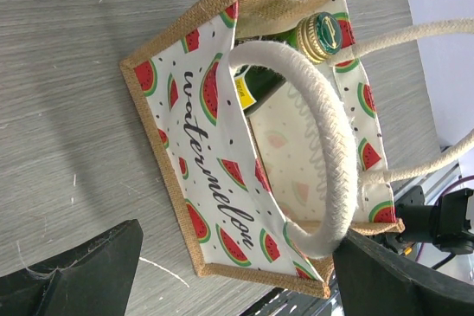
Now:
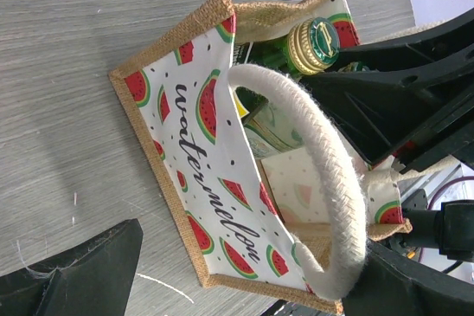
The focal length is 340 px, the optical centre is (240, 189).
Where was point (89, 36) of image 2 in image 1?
[90, 25]
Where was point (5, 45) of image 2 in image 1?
[10, 30]
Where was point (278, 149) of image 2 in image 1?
moved
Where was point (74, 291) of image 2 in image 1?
on the gripper
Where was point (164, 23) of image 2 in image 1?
[164, 15]
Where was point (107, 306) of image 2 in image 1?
on the gripper
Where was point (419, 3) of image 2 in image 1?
[416, 3]
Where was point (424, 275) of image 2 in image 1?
on the gripper
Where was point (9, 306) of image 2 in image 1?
on the gripper
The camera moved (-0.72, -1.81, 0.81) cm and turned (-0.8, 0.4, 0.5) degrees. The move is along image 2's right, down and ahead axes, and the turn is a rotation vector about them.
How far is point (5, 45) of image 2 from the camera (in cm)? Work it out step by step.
In image 1: (10, 30)
Lens distortion: small
Corrected for the turn = (10, 30) rotated by (0.8, -0.4, -0.5) degrees = (4, 25)
Shift in y = 25 - 45 = -20 px
Pixels from centre = 25 - 189 = -164 px
Depth = (focal length * move down - pixels from centre * move ahead) / shift = (340 * (-1.81) - (-164) * 0.81) / (-20) = (-615.4 - (-132.84)) / (-20) = -482.56 / (-20) = 24.1 cm
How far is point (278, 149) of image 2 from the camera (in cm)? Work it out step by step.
In image 1: it moved, so can't triangulate
Depth by eye ≈ 29.7 cm
